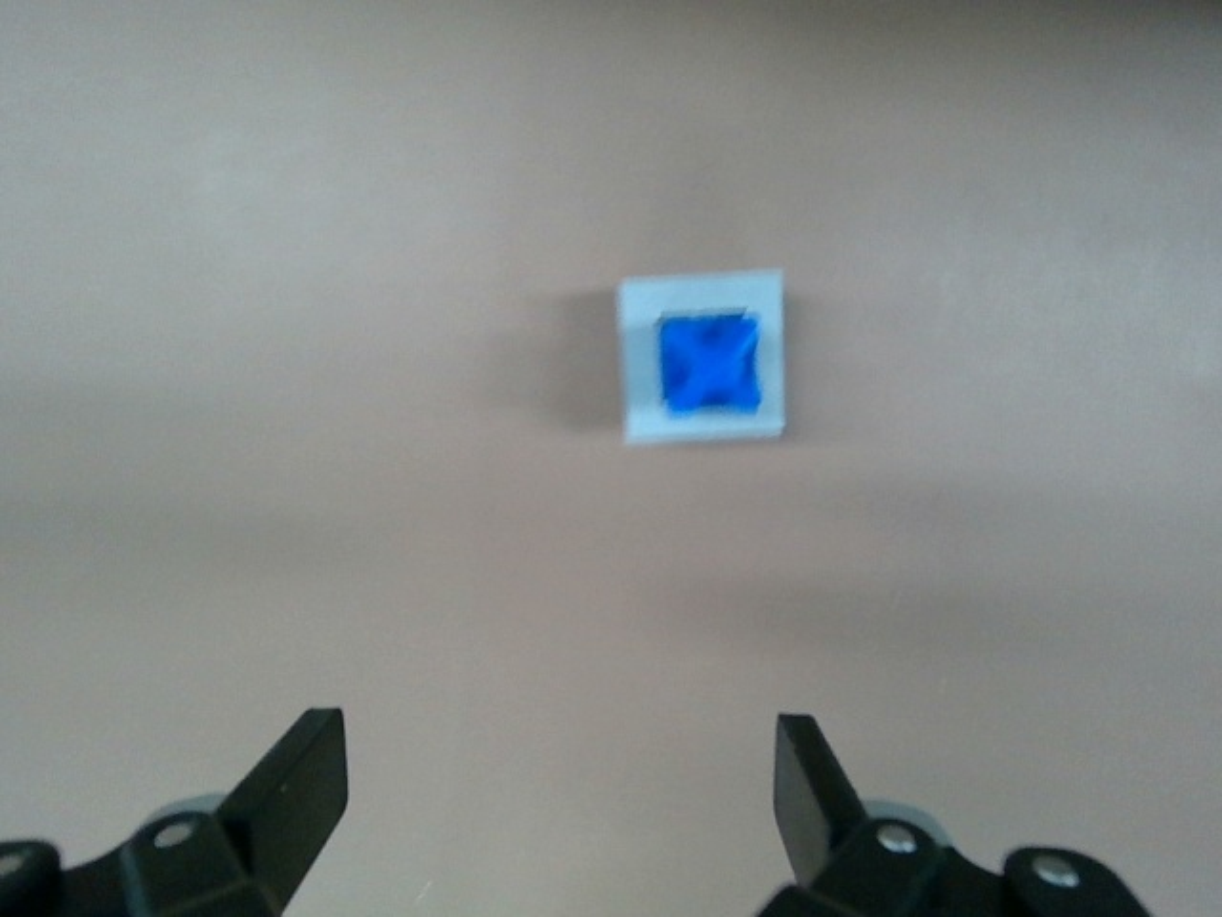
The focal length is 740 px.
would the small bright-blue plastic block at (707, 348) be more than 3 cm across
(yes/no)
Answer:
yes
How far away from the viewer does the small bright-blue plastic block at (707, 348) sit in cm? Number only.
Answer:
40.5
